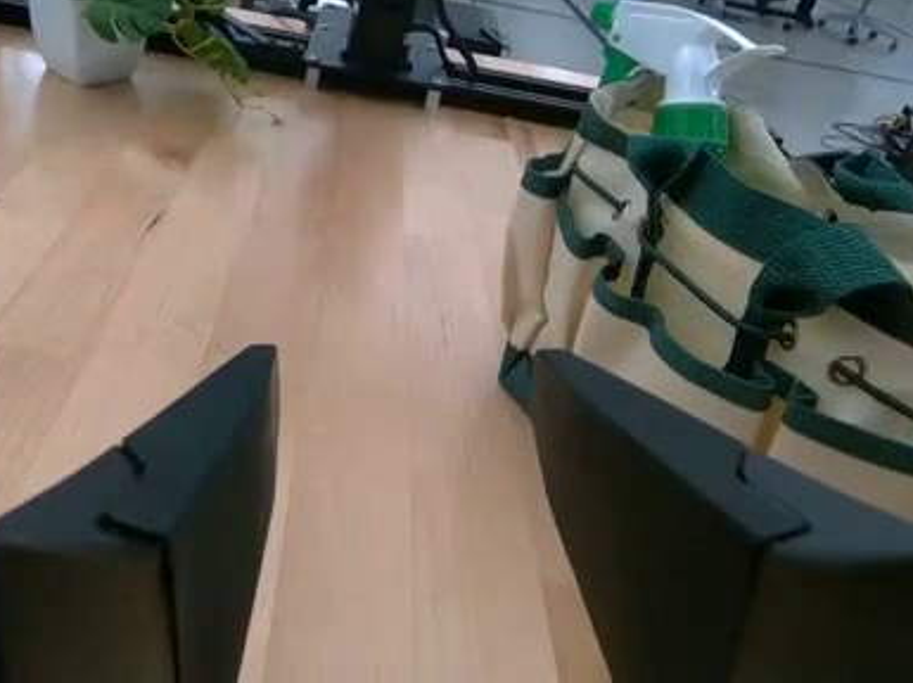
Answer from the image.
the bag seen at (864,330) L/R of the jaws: right
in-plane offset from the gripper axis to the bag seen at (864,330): 5.1 in right, 1.4 in down
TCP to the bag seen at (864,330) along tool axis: 3.6 in
